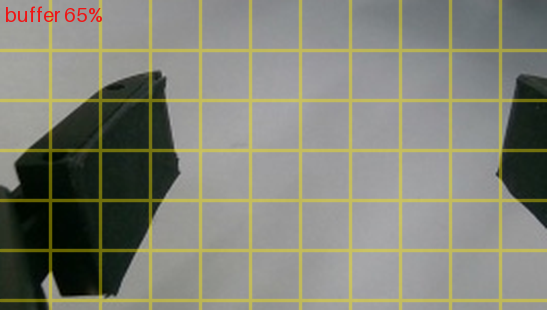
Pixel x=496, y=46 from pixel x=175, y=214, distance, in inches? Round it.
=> Approx. 7 inches.
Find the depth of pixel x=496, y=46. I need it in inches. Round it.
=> Approx. 9 inches.
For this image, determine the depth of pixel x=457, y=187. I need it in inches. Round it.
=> Approx. 7 inches.
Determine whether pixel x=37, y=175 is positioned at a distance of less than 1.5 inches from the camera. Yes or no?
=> No.
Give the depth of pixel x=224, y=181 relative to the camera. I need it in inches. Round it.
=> Approx. 7 inches.
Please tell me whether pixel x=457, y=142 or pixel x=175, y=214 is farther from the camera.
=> Pixel x=457, y=142.
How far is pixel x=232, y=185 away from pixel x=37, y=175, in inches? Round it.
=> Approx. 4 inches.
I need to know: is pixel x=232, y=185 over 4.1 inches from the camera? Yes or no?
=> Yes.
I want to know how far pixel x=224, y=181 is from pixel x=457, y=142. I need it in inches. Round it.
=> Approx. 4 inches.
